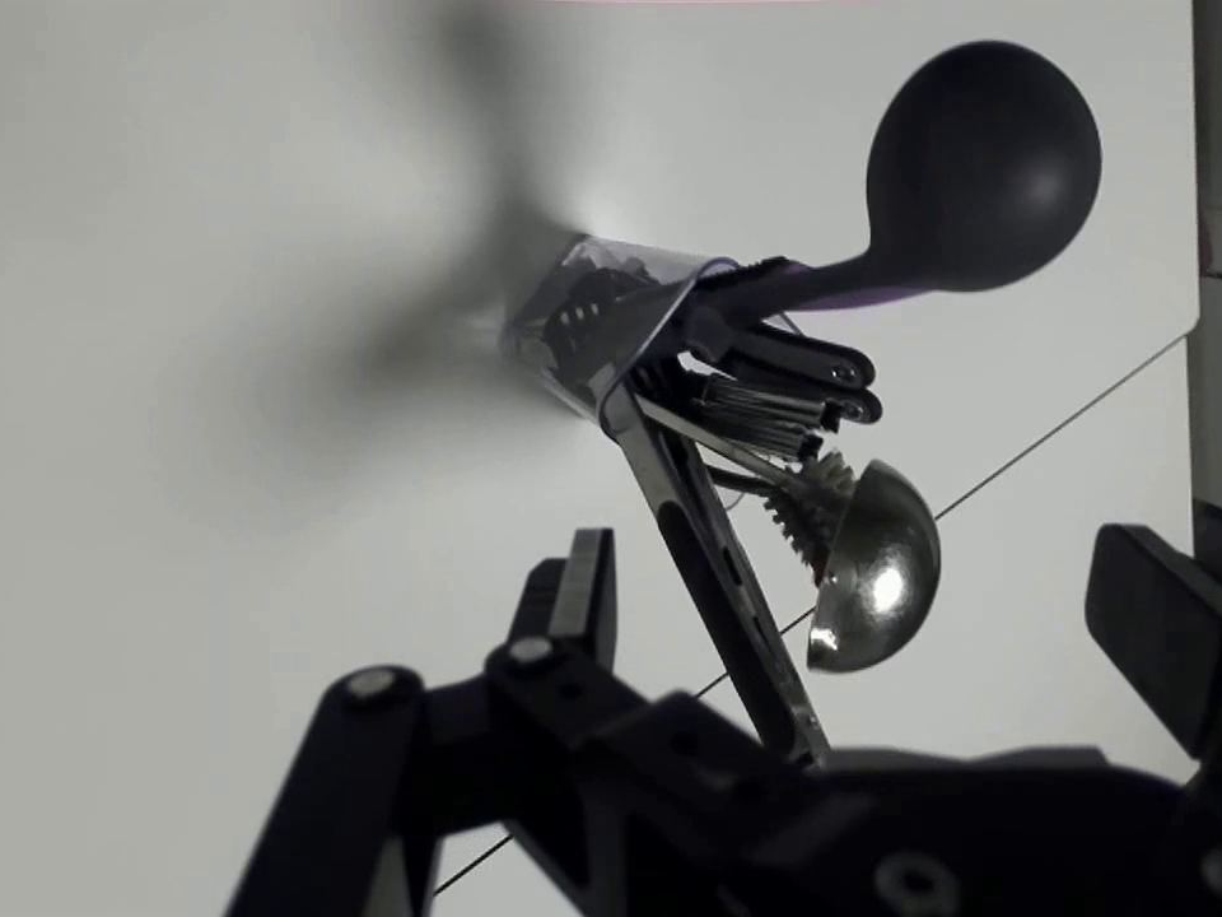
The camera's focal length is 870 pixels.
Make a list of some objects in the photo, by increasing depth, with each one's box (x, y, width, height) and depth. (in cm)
black ladle: [689, 41, 412, 293], 29.6 cm
metal ladle: [638, 399, 303, 273], 31.9 cm

